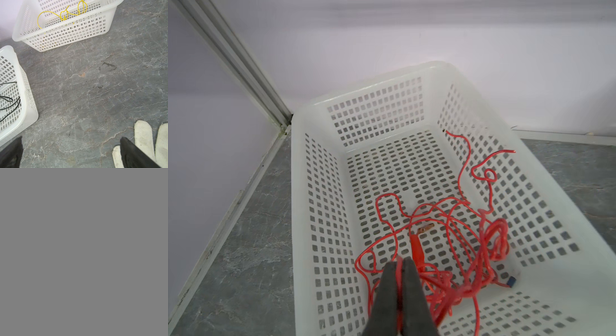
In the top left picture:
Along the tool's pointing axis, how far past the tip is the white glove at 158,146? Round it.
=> 6 cm
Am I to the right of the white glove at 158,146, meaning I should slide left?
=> nope
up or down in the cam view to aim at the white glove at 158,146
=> down
